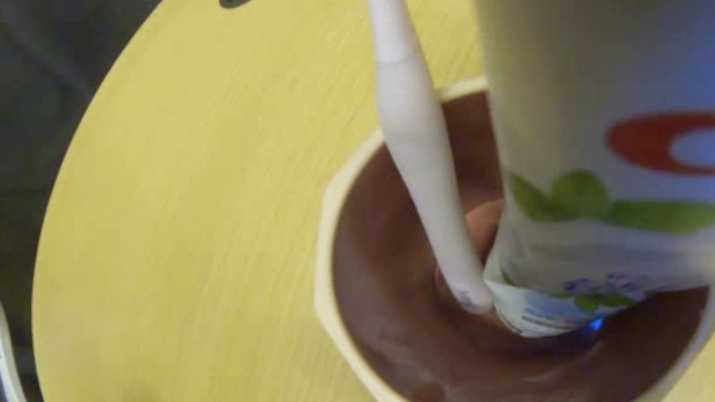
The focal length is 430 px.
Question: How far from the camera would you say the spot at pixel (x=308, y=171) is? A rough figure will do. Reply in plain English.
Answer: Along the camera's viewing axis, the spot at pixel (x=308, y=171) is 9 inches out.

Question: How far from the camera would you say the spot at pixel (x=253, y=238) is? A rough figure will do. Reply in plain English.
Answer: Along the camera's viewing axis, the spot at pixel (x=253, y=238) is 9 inches out.

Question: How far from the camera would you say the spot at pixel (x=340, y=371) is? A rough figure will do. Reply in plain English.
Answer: Along the camera's viewing axis, the spot at pixel (x=340, y=371) is 7 inches out.

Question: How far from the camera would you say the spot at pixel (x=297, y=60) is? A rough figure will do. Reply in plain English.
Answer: Along the camera's viewing axis, the spot at pixel (x=297, y=60) is 10 inches out.

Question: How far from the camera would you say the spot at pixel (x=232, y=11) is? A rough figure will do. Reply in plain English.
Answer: Along the camera's viewing axis, the spot at pixel (x=232, y=11) is 13 inches out.

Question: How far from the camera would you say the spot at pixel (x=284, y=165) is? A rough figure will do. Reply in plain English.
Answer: Along the camera's viewing axis, the spot at pixel (x=284, y=165) is 9 inches out.

